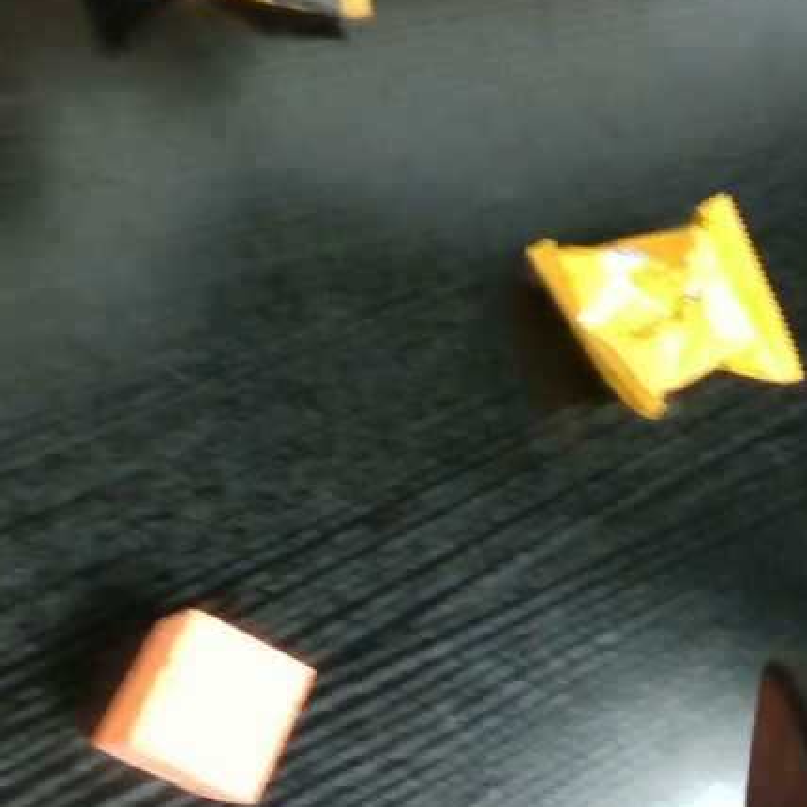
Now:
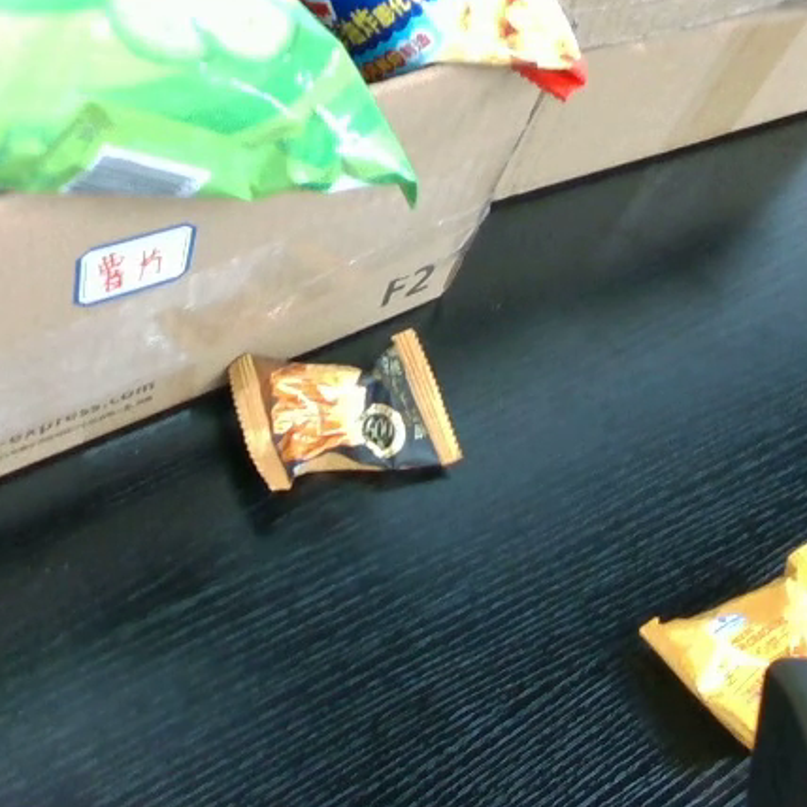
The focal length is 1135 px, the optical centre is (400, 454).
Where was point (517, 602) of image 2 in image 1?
[401, 197]
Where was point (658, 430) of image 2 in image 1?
[594, 49]
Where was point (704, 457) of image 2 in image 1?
[636, 90]
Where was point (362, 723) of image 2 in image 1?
[202, 285]
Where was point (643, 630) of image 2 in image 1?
[533, 252]
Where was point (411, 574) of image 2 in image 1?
[286, 137]
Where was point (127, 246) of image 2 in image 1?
out of view
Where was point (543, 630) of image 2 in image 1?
[425, 234]
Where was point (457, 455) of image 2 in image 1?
[365, 10]
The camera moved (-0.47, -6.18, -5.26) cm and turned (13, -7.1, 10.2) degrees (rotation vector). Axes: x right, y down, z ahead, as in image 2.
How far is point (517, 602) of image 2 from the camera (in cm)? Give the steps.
Same point in image 1: (401, 197)
Lens distortion: small
With the camera's turn undone = (401, 197) rotated by (-13, 7.1, -10.2) degrees = (518, 448)
Disparity in y = 448 − 602 = -154 px
Pixels from centre = 448 − 454 = -6 px
Depth = (focal length × move down − pixels from centre × move ahead) ÷ disparity = (1135 × (-6.18) − (-6) × (-5.26)) ÷ (-154) = (-7014.3 − 31.56) ÷ (-154) = -7045.86 ÷ (-154) = 45.8 cm
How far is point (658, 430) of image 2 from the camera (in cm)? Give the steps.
Same point in image 1: (594, 49)
Lens distortion: small
With the camera's turn undone = (594, 49) rotated by (-13, 7.1, -10.2) degrees = (676, 276)
Disparity in y = 276 − 430 = -154 px
Pixels from centre = 276 − 454 = -178 px
Depth = (focal length × move down − pixels from centre × move ahead) ÷ disparity = (1135 × (-6.18) − (-178) × (-5.26)) ÷ (-154) = (-7014.3 − 936.28) ÷ (-154) = -7950.58 ÷ (-154) = 51.6 cm
